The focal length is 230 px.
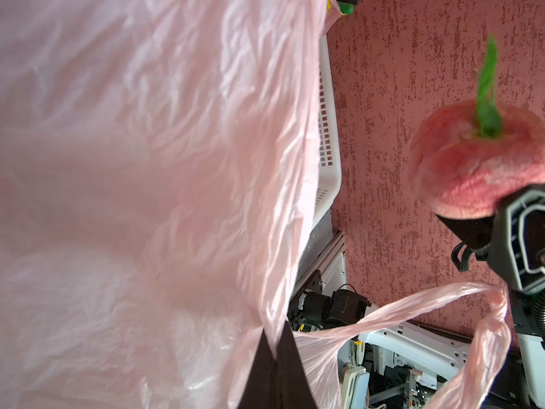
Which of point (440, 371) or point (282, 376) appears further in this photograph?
point (440, 371)

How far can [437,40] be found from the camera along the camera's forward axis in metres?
0.519

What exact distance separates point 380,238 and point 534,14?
561mm

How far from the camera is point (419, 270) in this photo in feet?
2.268

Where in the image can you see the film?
(129,176)

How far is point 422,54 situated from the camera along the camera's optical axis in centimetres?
54.1

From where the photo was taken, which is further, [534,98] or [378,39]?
[378,39]

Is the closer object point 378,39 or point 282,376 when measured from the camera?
point 282,376

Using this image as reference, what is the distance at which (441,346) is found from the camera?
0.403 metres

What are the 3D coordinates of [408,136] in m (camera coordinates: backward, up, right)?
(-0.605, 0.171, 0.364)

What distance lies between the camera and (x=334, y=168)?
1.536ft

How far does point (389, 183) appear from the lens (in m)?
0.667

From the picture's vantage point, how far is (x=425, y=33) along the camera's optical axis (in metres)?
0.527

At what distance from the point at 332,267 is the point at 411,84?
0.519 meters

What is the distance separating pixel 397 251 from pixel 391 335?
1.131 ft

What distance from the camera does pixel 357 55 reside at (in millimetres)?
619

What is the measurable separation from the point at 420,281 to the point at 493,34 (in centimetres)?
59.9

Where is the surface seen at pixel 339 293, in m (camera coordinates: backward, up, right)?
(-0.498, -0.182, 0.145)
